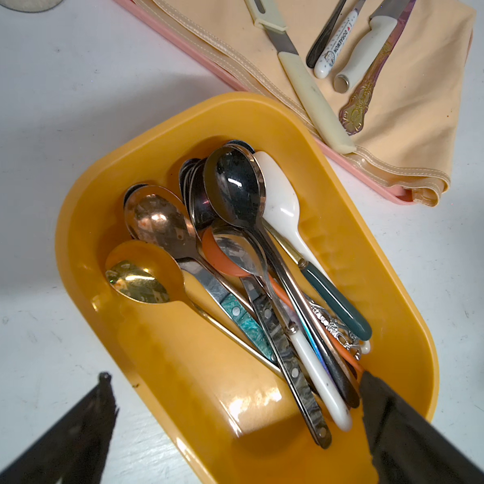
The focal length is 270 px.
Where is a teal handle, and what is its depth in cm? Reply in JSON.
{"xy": [346, 311], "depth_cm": 22.1}
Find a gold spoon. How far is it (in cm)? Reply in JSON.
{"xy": [144, 274], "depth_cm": 17.1}
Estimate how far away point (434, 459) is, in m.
0.062
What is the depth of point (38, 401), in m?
0.174
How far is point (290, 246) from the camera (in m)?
0.215
